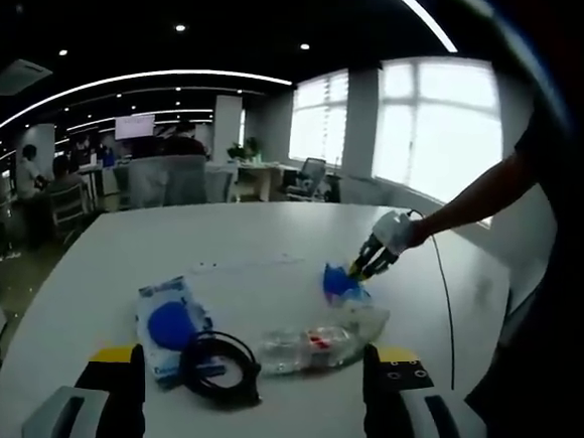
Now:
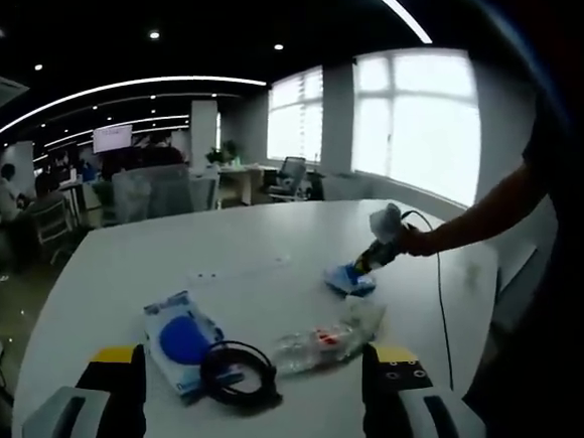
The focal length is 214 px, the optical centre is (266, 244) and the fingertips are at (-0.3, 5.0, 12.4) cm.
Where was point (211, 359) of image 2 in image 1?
[195, 348]
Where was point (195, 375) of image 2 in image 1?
[175, 361]
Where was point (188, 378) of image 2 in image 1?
[169, 364]
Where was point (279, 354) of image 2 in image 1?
[266, 352]
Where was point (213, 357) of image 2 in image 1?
[198, 346]
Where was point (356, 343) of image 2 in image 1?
[352, 351]
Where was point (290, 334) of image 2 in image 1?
[279, 331]
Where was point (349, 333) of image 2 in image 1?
[345, 339]
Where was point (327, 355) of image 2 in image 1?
[319, 359]
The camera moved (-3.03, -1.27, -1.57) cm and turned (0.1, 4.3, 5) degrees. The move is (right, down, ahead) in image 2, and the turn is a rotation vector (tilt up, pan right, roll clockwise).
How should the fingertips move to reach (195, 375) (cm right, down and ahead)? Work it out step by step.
Match in image 1: (175, 361)
Lens distortion: large, but it mostly cancels out here
Without the rotation = (175, 361) rotated by (-0.1, -4.3, -5) degrees = (166, 374)
Shift in x = 166 − 195 = -29 px
Pixels from centre = 166 − 266 = -100 px
Depth = (focal length × move right − pixels from centre × move ahead) ÷ shift = (214 × (-3.03) − (-100) × (-1.57)) ÷ (-29) = (-648.42 − 157) ÷ (-29) = -805.42 ÷ (-29) = 27.8 cm
Right of the camera ≈ -11.1 cm
Down from the camera ≈ 20.5 cm
Offset = (right, down, depth) − fingertips = (-11.1, 20.5, 27.8) − (-0.3, 5.0, 12.4) = (-10.8, 15.5, 15.4) cm
Between the fingers? no
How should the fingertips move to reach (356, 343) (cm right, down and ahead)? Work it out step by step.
Match in image 1: (352, 351)
Lens distortion: too large to triangulate
Estimated depth ≈ 30.9 cm
Right of the camera ≈ 15.3 cm
Down from the camera ≈ 16.7 cm
Offset = (right, down, depth) − fingertips = (15.3, 16.7, 30.9) − (-0.3, 5.0, 12.4) = (15.6, 11.7, 18.5) cm
Between the fingers? no
